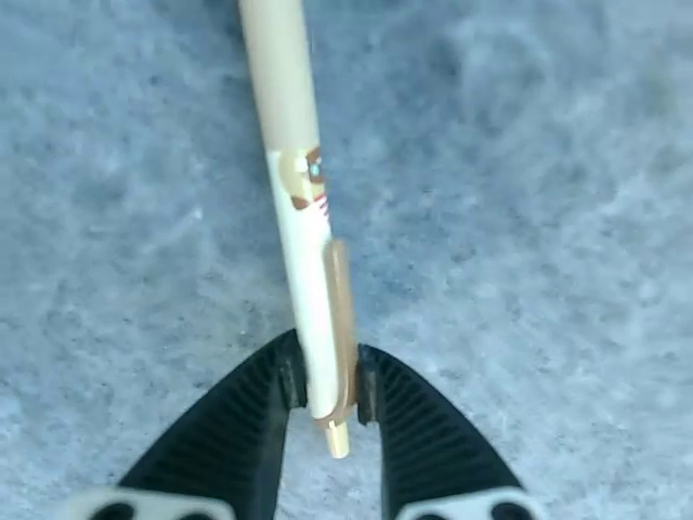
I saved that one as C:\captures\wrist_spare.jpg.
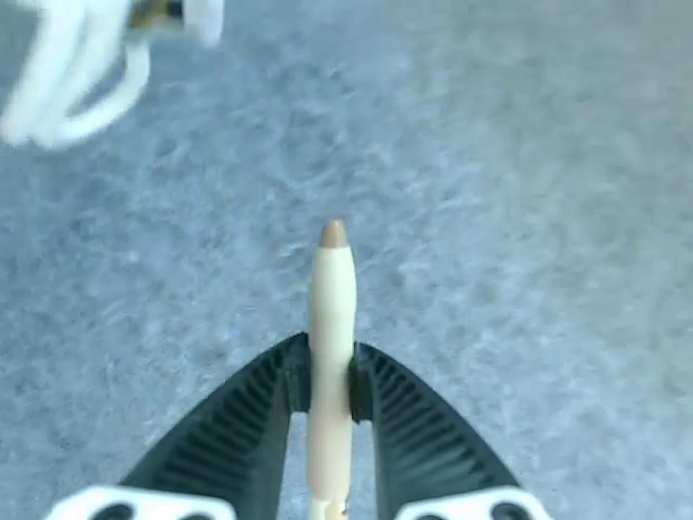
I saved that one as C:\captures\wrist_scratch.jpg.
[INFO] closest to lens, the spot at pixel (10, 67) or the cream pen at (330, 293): cream pen at (330, 293)
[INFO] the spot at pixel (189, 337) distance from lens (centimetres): 20.6
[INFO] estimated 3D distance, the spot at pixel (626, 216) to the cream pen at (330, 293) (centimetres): 18.7
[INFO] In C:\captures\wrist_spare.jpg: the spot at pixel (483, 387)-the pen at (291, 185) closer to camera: pen at (291, 185)
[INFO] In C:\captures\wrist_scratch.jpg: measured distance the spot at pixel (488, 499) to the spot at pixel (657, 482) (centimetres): 21.9
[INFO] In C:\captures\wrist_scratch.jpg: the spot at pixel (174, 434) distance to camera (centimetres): 9.0
